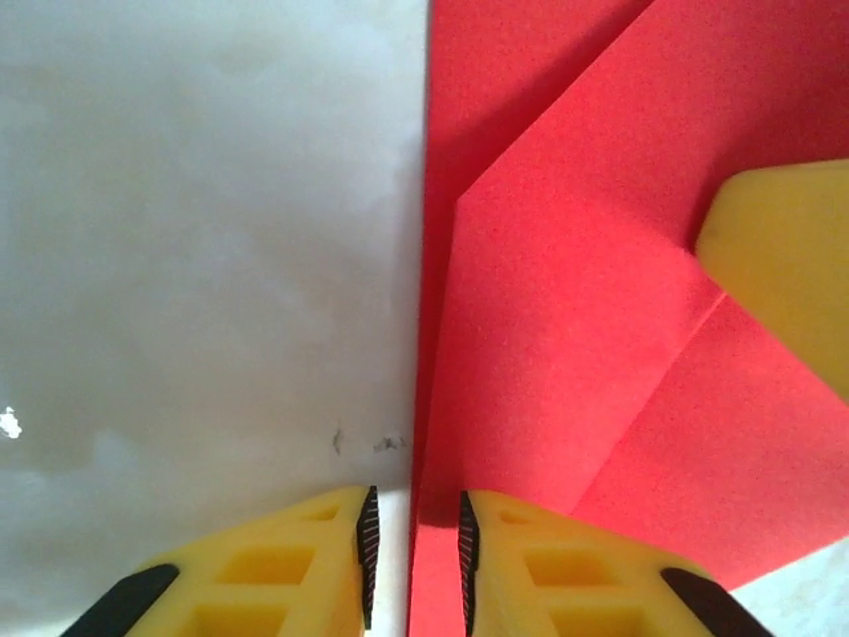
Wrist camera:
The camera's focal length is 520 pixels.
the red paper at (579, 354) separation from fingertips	4.1 cm
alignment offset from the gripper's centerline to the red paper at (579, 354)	2.9 cm right, 2.5 cm up
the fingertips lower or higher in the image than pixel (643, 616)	higher
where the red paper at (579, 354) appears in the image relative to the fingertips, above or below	above
